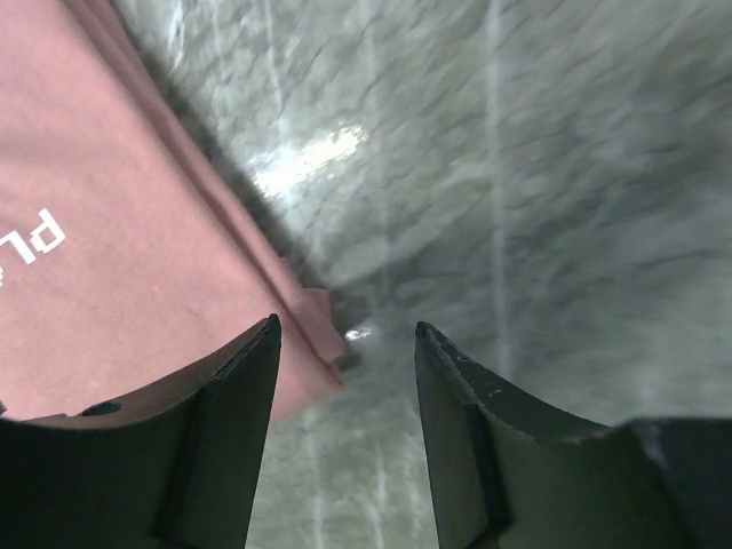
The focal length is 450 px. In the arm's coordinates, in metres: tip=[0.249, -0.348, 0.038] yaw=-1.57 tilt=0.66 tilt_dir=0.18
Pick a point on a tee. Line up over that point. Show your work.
Tee: at (126, 229)
Where the gripper would land: (358, 308)
Gap right in the image: about -0.077 m
Gap up in the image: about 0.032 m
Image right, in the arm's axes = (cos(yaw), sin(yaw)) = (cos(-1.57), sin(-1.57)) = (0.001, -1.000)
Image up, in the arm's axes = (-sin(yaw), cos(yaw)) = (1.000, 0.001)
Move = gap right * image right + gap up * image up = -0.077 * (0.001, -1.000) + 0.032 * (1.000, 0.001) = (0.032, 0.077) m
Target = tip + move = (0.249, -0.348) + (0.032, 0.077) = (0.281, -0.271) m
Length of the move = sqrt(0.032^2 + 0.077^2) = 0.083 m
Lined up before the move (within 0.02 m)? 0.083 >= 0.02, so no
